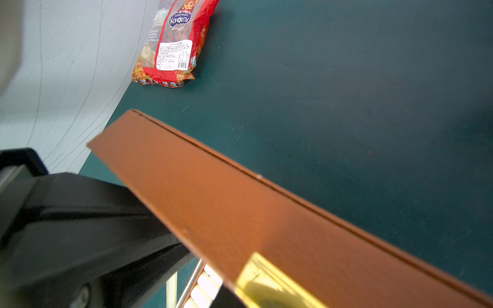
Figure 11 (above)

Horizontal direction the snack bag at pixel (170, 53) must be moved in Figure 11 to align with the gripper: right.
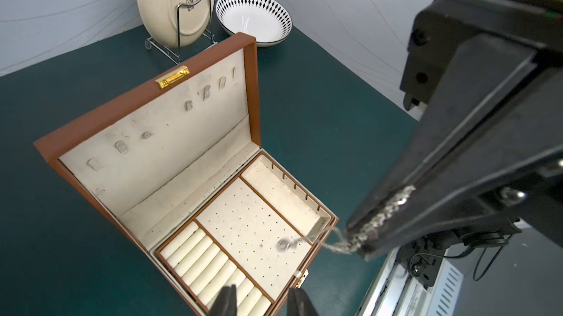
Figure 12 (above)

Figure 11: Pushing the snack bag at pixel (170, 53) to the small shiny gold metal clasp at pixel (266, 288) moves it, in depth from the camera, closer
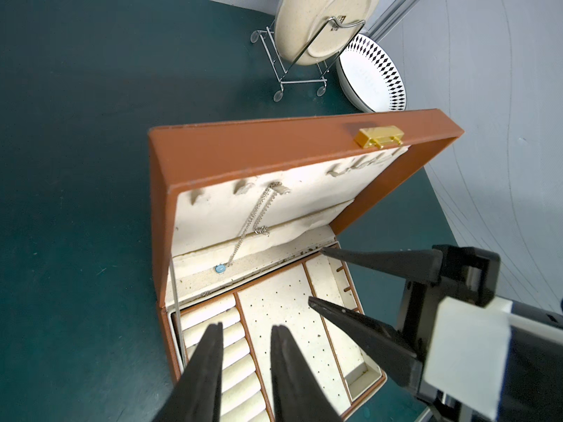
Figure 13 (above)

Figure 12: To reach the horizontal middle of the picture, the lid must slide right.
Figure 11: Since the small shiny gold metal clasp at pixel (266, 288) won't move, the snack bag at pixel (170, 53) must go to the right in the image to meet it.
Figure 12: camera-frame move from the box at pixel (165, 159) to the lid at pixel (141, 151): 1 cm left, 1 cm up and 3 cm back
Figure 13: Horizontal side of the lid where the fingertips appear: right
